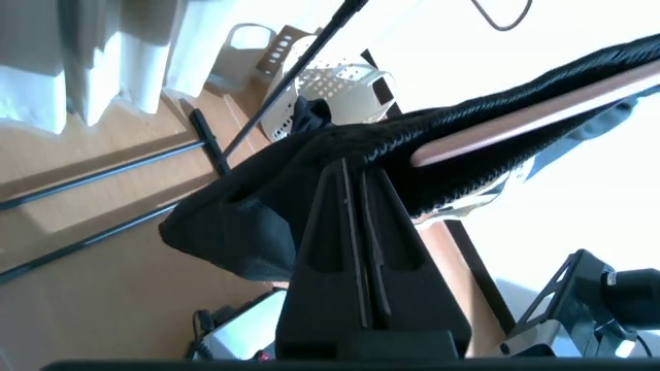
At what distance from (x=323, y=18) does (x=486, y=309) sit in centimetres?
160.6

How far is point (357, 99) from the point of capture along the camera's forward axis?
136.9 centimetres

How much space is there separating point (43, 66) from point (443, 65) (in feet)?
4.65

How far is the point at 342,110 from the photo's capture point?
4.680 ft

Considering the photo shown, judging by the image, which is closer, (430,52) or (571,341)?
(571,341)

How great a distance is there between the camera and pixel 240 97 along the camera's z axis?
1.33 meters

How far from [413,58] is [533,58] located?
0.52 meters

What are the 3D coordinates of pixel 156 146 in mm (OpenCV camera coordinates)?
(-549, -128, 1086)

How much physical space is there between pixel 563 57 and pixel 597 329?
3.545 ft

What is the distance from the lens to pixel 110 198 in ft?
3.19

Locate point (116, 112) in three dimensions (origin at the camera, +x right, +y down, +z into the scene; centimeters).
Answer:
(-65.9, -23.1, 105.2)

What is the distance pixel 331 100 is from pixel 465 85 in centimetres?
59.8

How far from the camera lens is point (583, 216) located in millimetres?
1361

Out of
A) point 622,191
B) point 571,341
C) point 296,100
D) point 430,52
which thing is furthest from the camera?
point 430,52

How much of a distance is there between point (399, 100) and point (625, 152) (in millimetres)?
938

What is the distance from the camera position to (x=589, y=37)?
1137mm

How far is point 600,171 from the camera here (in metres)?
1.26

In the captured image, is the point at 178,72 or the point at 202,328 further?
the point at 178,72

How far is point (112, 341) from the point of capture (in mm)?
875

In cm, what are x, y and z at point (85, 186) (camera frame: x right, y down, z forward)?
(-68.0, -0.1, 94.6)

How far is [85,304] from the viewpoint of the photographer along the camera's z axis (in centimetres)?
86.7

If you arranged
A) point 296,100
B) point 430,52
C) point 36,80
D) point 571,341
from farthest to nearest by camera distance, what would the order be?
point 430,52, point 296,100, point 36,80, point 571,341
